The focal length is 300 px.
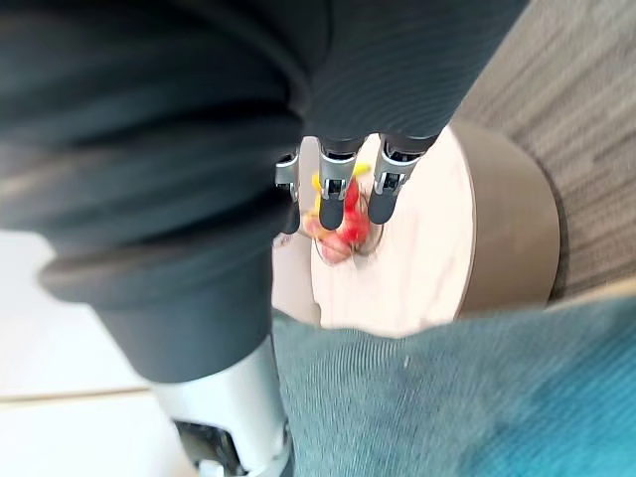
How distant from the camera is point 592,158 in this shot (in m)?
0.516

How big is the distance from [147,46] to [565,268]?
27.60 inches

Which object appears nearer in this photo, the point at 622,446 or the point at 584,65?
the point at 622,446

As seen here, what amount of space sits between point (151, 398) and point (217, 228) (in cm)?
92.6

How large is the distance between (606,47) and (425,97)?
700mm

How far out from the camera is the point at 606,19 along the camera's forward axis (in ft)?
1.625

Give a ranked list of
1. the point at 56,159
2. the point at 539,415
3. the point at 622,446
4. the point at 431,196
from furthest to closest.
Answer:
the point at 431,196, the point at 539,415, the point at 622,446, the point at 56,159

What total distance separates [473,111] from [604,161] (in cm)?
32.2

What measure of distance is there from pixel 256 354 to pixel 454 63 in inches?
3.47

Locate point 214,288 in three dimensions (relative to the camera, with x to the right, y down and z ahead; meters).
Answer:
(-0.021, 0.008, 0.065)

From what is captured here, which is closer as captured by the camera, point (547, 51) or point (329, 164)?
point (329, 164)

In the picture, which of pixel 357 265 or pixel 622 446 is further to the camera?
pixel 357 265

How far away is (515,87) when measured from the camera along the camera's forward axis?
64.9cm

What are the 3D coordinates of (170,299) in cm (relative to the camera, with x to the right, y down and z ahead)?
(-2.9, 1.0, 6.1)

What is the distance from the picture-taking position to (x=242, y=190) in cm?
6.2

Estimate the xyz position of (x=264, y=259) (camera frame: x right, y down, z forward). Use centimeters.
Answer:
(-1.1, 0.2, 7.2)

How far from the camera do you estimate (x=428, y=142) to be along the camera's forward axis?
0.125 m

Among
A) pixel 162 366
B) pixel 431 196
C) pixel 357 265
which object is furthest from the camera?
pixel 357 265

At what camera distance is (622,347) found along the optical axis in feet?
0.419

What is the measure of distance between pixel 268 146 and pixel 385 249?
0.563m

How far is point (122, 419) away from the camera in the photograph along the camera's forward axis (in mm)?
753

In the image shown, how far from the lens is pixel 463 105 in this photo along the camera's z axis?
0.767m

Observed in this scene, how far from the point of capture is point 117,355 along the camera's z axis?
77.9 cm
